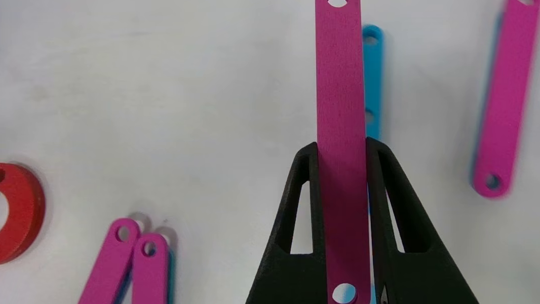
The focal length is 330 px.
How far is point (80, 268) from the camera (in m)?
0.208
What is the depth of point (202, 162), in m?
0.211
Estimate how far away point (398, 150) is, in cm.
19.9
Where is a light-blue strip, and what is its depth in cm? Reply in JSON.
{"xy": [373, 71], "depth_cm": 20.0}
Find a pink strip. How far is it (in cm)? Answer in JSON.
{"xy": [339, 80], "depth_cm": 12.8}
